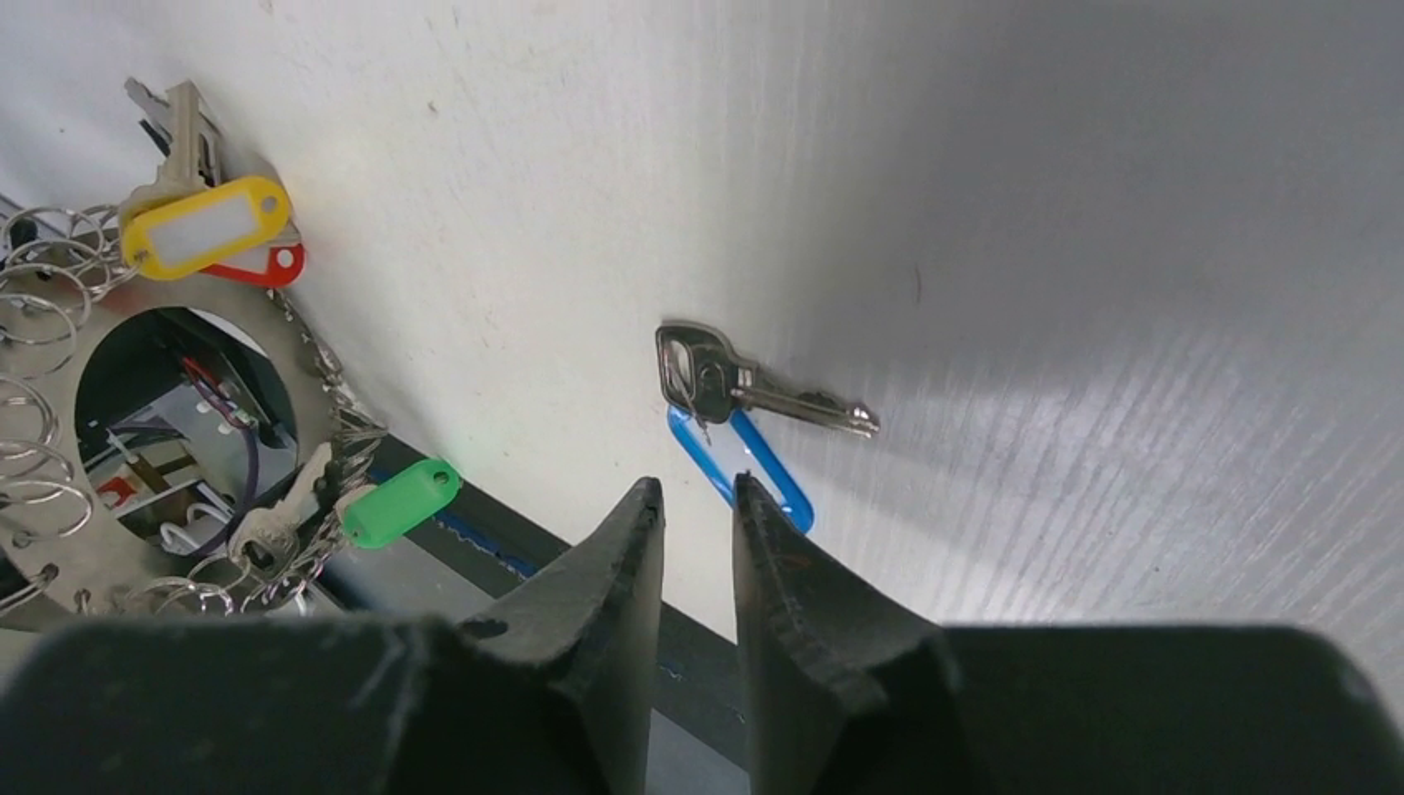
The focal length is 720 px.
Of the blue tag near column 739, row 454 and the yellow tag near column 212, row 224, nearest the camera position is the blue tag.
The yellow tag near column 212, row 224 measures 2.0 cm across.
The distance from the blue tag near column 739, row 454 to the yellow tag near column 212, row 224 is 17.5 cm.
